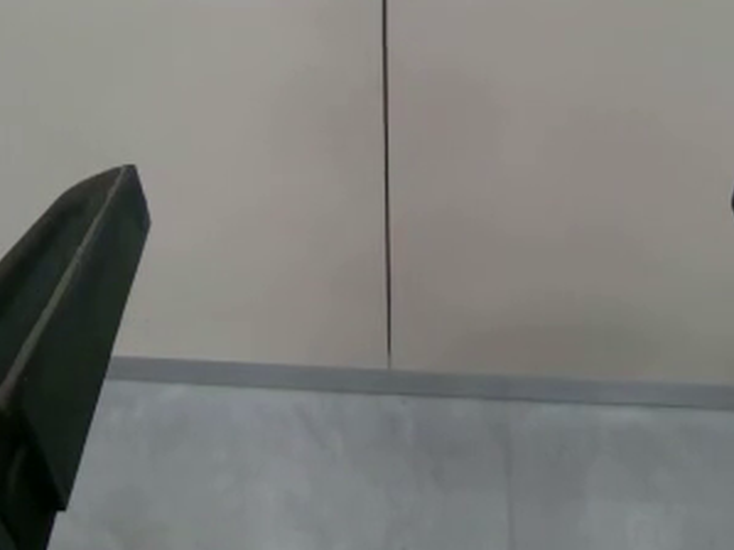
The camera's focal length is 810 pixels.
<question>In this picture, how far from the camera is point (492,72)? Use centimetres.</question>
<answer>50.2 centimetres</answer>
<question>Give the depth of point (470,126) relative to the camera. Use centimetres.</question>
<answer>53.4 centimetres</answer>
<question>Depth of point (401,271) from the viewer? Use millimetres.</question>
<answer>643 millimetres</answer>
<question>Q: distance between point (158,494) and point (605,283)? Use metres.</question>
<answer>0.461 metres</answer>
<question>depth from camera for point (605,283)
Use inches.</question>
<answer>24.8 inches</answer>
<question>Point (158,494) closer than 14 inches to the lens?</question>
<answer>no</answer>
